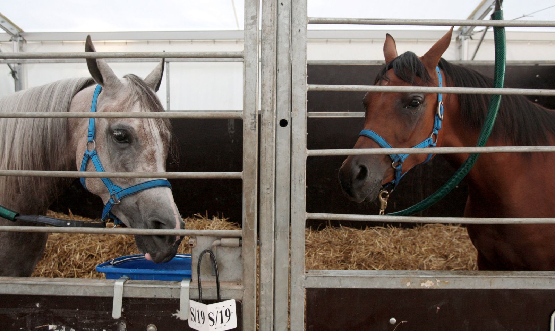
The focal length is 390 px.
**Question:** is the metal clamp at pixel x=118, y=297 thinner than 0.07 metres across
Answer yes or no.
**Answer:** yes

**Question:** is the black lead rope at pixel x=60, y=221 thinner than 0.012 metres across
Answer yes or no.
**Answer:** no

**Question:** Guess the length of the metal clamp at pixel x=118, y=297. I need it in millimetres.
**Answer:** 124

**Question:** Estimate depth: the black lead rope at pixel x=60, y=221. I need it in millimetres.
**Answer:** 1471

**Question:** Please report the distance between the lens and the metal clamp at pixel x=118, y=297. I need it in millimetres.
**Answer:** 1191

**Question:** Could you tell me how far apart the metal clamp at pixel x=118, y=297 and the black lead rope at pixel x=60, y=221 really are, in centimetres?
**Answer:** 47.1

